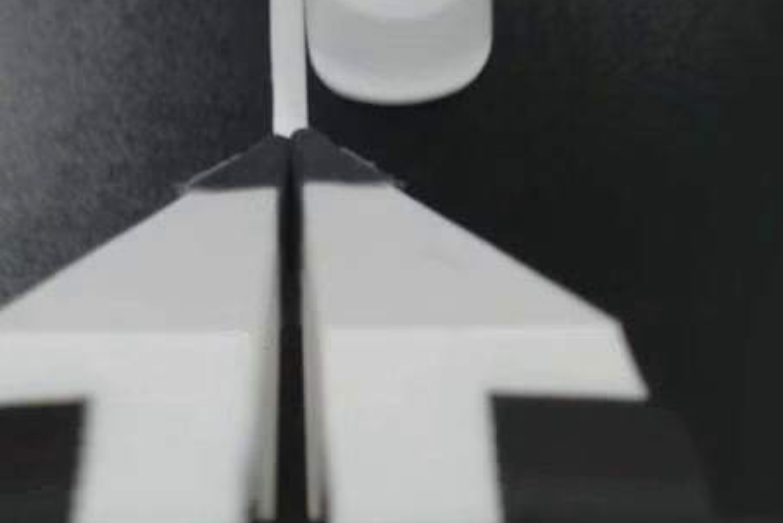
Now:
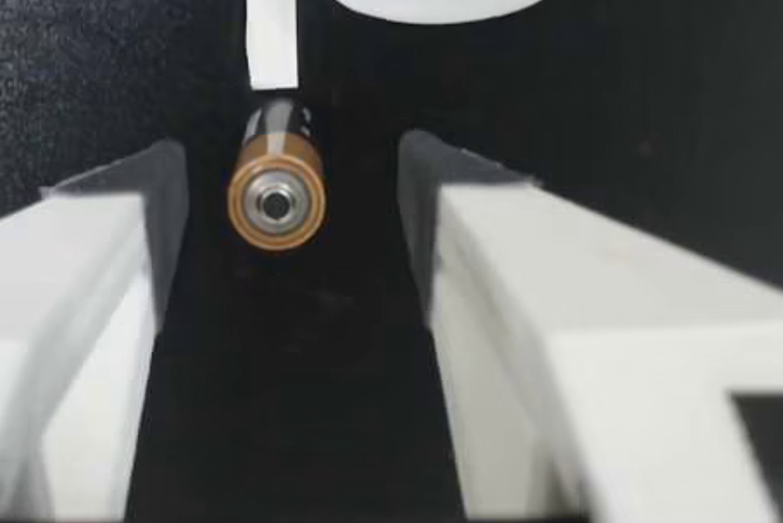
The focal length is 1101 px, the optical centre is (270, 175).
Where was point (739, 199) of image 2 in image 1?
[614, 231]
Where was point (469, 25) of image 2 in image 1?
[421, 112]
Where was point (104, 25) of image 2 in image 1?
[179, 113]
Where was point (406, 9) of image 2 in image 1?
[377, 90]
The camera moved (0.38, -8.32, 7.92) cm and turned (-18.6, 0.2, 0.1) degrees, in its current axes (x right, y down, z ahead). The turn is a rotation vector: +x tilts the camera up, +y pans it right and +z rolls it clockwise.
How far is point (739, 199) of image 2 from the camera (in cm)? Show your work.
Match in image 1: (614, 231)
Lens distortion: small
Corrected for the turn = (614, 231) rotated by (18.6, -0.2, -0.1) degrees = (622, -135)
Parallax in y = -135 - 199 = -334 px
Pixels from centre = -135 - 175 = -310 px
Depth = (focal length * move down - pixels from centre * move ahead) / parallax = (1101 * (-8.32) - (-310) * 7.92) / (-334) = (-9160.32 - (-2455.2)) / (-334) = -6705.12 / (-334) = 20.1 cm
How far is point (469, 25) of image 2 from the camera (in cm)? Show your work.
Match in image 1: (421, 112)
Lens distortion: small
Corrected for the turn = (421, 112) rotated by (18.6, -0.2, -0.1) degrees = (428, -267)
Parallax in y = -267 - 25 = -292 px
Pixels from centre = -267 - 175 = -442 px
Depth = (focal length * move down - pixels from centre * move ahead) / parallax = (1101 * (-8.32) - (-442) * 7.92) / (-292) = (-9160.32 - (-3500.64)) / (-292) = -5659.68 / (-292) = 19.4 cm
